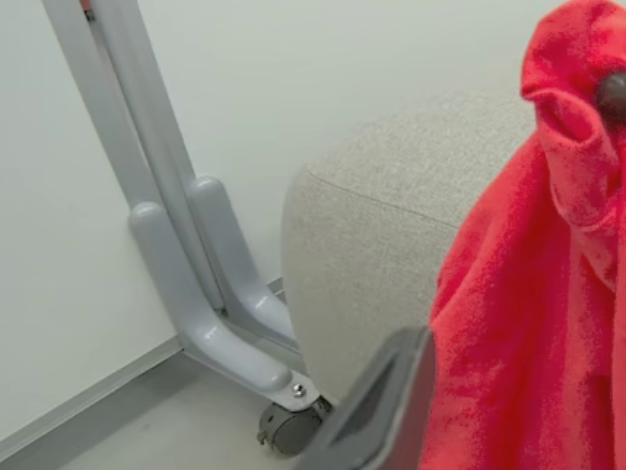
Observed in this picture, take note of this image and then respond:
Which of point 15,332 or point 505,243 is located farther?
point 15,332

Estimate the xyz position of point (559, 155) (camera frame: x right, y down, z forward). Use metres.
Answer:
(0.051, -0.018, 0.149)

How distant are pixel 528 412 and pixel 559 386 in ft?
0.04

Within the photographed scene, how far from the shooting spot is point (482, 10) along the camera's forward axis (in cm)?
107.6

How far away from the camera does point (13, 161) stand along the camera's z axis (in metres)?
0.75

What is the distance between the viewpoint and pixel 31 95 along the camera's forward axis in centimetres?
74.9

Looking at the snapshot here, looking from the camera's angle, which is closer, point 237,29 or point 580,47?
point 580,47

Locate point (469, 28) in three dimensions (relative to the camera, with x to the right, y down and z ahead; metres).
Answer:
(0.226, -0.307, 1.070)

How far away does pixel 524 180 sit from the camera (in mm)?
171

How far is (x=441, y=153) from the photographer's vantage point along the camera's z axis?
1.782ft

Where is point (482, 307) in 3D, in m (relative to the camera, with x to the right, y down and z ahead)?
(0.041, 0.017, 0.177)

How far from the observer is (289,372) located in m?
0.81

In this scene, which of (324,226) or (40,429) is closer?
(324,226)

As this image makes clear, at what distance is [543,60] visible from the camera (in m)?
0.16

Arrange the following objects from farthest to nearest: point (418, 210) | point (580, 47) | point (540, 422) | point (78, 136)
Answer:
point (78, 136) → point (418, 210) → point (540, 422) → point (580, 47)

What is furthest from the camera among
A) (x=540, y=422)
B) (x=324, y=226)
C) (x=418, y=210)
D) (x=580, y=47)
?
(x=324, y=226)

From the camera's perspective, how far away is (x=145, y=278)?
0.86 metres

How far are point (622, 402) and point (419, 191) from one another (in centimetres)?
37.8

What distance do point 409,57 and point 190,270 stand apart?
0.41 m

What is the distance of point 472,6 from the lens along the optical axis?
1.06 meters

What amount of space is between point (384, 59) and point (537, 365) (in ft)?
2.78

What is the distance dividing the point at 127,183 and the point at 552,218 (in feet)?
2.27

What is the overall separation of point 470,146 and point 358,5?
1.513ft
